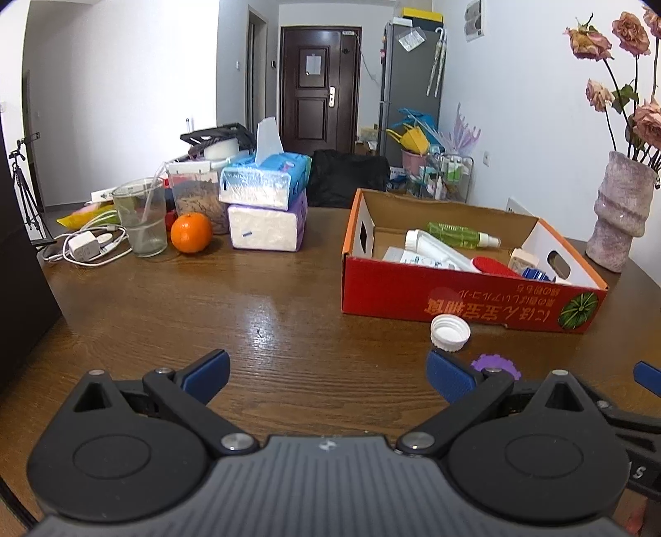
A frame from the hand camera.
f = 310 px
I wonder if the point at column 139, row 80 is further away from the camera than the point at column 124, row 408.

yes

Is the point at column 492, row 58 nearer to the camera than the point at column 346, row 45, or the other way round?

the point at column 492, row 58

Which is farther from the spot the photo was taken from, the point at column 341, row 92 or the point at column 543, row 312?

the point at column 341, row 92

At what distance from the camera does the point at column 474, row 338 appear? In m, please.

approximately 0.30m

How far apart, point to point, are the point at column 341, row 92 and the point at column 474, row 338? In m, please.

approximately 4.52m

